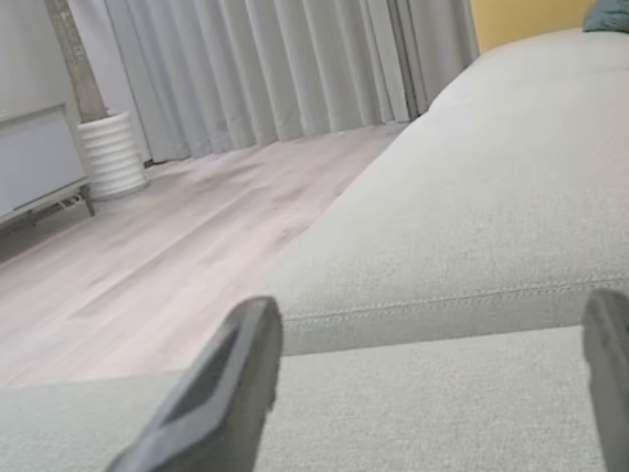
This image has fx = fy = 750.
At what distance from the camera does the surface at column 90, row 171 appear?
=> 365.7 cm
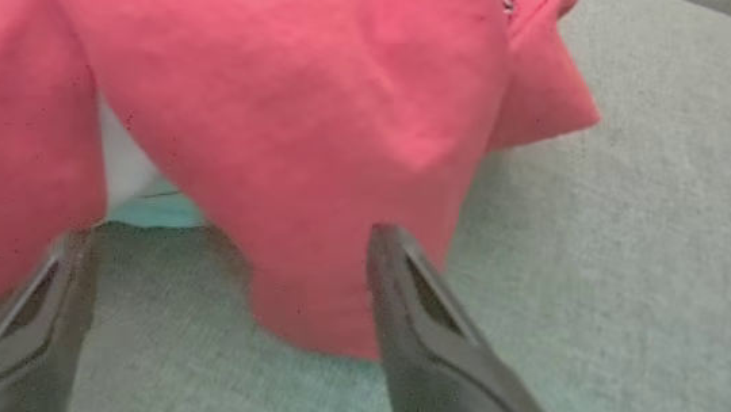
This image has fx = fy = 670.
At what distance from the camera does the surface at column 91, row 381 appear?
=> 12.9 cm
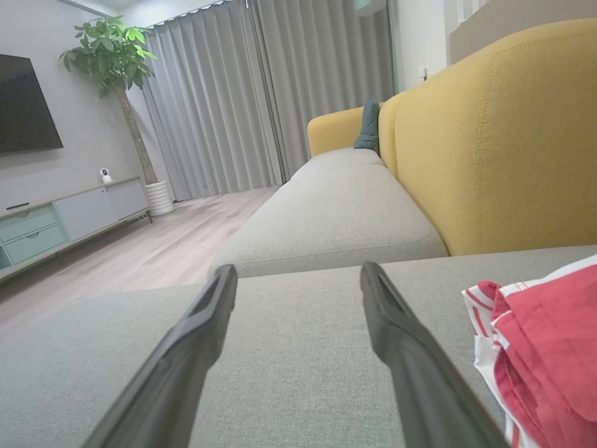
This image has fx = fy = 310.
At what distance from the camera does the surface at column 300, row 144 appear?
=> 390.2 cm
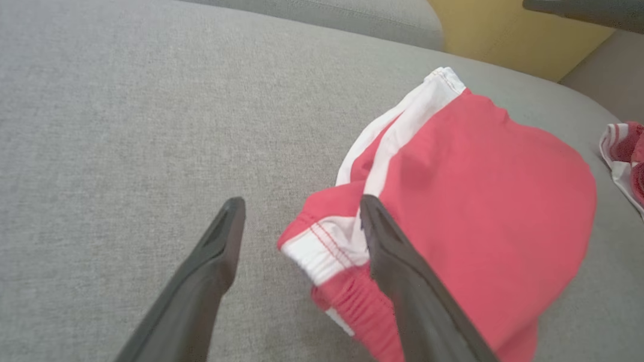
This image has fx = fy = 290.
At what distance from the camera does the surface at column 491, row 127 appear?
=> 28.0 cm
